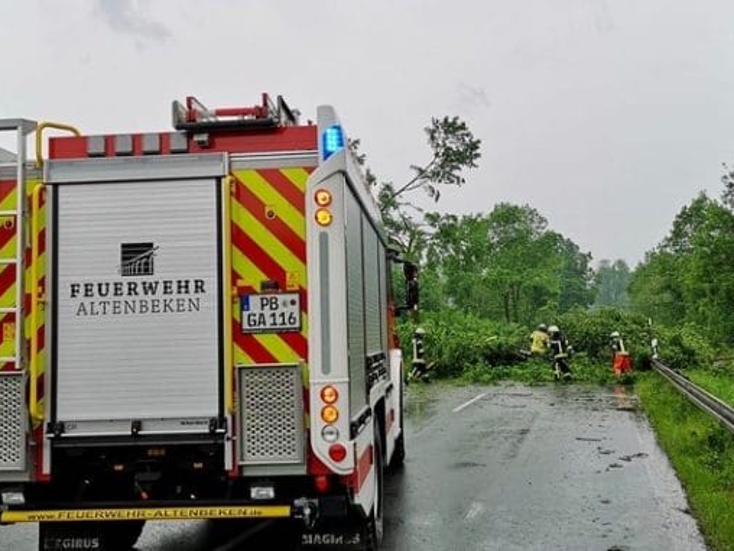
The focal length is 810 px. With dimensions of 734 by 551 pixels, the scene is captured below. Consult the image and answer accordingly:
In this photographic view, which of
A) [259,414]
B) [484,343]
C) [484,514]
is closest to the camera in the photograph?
[259,414]

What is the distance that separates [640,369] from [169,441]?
22.3 m

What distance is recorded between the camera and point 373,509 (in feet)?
21.1

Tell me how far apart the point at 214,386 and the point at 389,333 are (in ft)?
14.6

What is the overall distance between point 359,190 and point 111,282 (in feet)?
6.37

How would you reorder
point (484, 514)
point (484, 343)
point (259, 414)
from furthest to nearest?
point (484, 343) → point (484, 514) → point (259, 414)

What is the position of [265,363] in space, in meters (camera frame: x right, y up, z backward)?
(-0.67, -0.58, -5.34)

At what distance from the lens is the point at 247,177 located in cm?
549

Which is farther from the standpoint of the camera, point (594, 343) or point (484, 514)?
point (594, 343)

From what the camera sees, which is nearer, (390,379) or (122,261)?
(122,261)

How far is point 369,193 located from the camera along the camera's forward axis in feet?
23.8

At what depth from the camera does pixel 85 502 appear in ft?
17.8

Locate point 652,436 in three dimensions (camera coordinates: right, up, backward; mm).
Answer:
(4616, -2594, -13108)

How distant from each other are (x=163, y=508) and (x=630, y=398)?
52.3 feet

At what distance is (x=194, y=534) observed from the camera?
750 centimetres

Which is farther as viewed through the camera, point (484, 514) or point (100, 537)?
point (484, 514)

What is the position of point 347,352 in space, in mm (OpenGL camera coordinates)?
(-126, -496, -5271)

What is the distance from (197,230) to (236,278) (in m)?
0.41

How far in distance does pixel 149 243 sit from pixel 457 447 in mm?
7987

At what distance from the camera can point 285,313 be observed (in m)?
5.38

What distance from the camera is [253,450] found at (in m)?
5.25

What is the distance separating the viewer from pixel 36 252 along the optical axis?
545 centimetres

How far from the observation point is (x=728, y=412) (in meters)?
10.1
